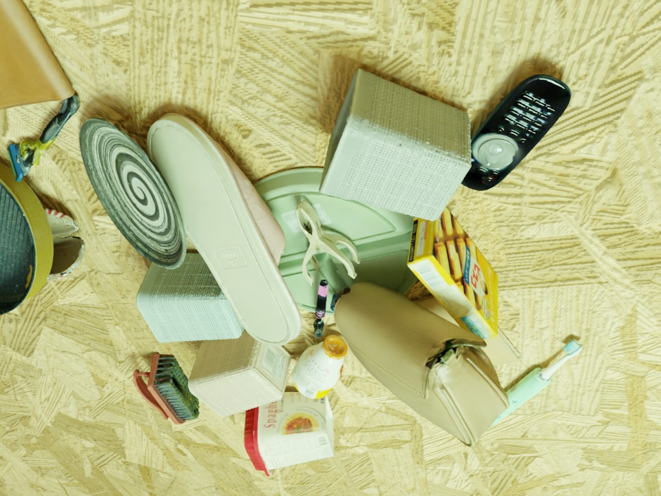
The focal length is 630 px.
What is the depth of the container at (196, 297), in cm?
78.8
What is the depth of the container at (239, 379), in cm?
89.7
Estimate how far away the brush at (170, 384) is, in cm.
101.7
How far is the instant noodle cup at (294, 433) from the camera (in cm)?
98.0
